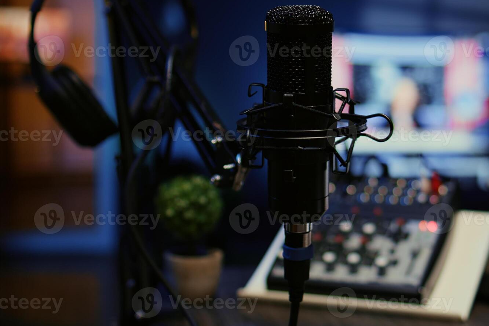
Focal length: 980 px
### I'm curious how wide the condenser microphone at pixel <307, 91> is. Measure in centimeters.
5.3

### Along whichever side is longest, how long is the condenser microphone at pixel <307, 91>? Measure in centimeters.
18.4

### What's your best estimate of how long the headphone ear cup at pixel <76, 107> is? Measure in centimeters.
7.6

